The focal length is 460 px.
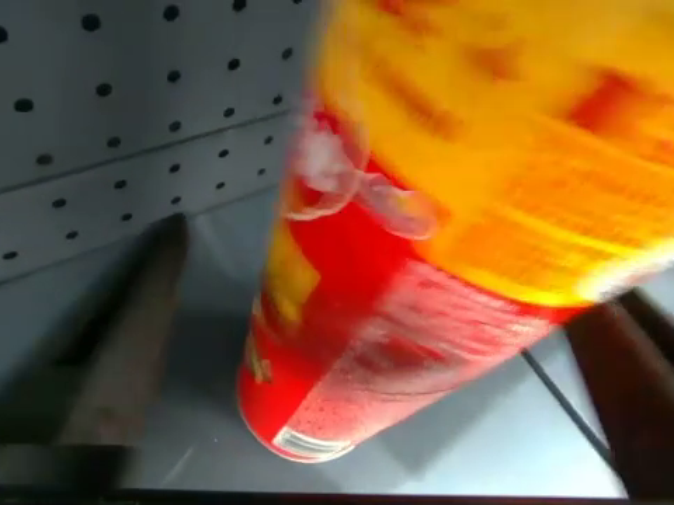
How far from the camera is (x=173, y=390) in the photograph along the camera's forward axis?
0.632ft

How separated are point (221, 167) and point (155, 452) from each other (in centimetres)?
12.9

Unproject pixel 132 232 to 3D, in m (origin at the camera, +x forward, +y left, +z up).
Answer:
(0.220, 0.098, 0.010)

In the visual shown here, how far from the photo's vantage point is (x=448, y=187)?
0.063 metres

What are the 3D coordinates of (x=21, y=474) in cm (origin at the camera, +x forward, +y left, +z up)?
(6.1, 4.3, -3.0)

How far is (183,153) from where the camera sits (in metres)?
0.199

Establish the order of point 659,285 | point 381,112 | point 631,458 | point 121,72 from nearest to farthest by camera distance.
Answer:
point 381,112 → point 631,458 → point 121,72 → point 659,285

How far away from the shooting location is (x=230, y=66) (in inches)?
7.15

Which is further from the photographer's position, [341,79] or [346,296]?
[346,296]

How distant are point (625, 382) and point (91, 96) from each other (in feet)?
0.542

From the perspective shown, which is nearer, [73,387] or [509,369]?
[73,387]

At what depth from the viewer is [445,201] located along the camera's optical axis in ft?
0.210

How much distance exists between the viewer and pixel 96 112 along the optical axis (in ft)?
0.508

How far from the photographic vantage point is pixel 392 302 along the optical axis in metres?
0.085

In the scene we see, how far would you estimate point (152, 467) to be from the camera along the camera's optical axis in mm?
176

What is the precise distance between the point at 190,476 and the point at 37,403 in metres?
0.127

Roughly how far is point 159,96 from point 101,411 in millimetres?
125

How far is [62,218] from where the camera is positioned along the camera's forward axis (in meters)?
0.182

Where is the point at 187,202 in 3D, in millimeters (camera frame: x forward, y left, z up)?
(230, 75, 25)

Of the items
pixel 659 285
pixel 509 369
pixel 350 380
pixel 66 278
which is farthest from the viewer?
pixel 659 285

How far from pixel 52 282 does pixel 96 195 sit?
47 millimetres

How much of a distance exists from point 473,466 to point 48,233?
8.33 inches
